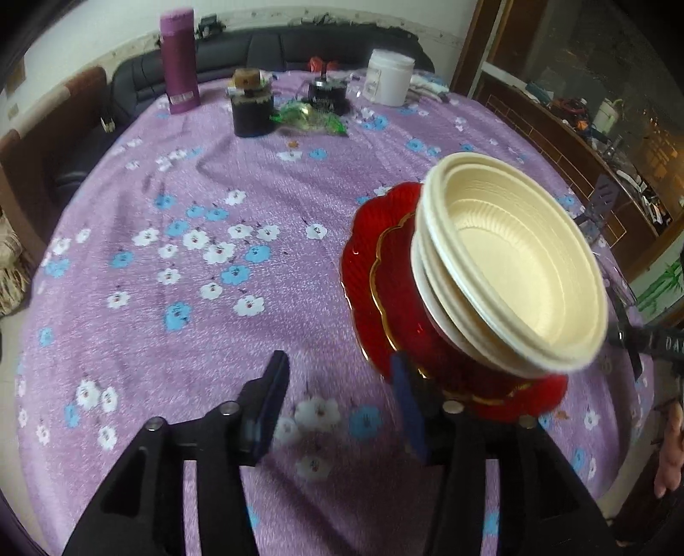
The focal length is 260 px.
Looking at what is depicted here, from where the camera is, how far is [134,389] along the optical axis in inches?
5.00

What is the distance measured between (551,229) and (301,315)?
20.4cm

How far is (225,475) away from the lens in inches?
1.92

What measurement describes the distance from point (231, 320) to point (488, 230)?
0.658 feet

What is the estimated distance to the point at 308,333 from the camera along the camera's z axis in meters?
0.175

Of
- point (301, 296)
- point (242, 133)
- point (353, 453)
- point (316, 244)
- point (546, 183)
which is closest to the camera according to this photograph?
point (353, 453)

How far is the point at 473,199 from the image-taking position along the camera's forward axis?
0.543ft

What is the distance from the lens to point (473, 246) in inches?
6.51

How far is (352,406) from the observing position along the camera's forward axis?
152mm

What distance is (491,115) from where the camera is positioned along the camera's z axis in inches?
18.44

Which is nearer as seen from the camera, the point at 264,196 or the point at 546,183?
the point at 264,196

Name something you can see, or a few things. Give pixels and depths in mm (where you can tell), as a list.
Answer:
- dark jar (252, 109): 262 mm
- white tub (391, 81): 360 mm
- green packet (311, 119): 311 mm
- purple flask (179, 64)
- purple flowered tablecloth (192, 299): 172 mm

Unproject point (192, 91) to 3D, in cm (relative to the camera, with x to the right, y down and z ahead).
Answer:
(-27.3, -36.1, 32.2)

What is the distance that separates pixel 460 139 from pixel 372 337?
415 mm

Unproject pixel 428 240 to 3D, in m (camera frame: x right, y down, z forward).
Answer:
(0.041, -0.022, 0.117)

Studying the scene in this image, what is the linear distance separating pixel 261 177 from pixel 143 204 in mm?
134

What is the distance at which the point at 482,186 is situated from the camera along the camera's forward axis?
15.9 cm

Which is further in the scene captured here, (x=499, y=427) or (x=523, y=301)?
(x=523, y=301)
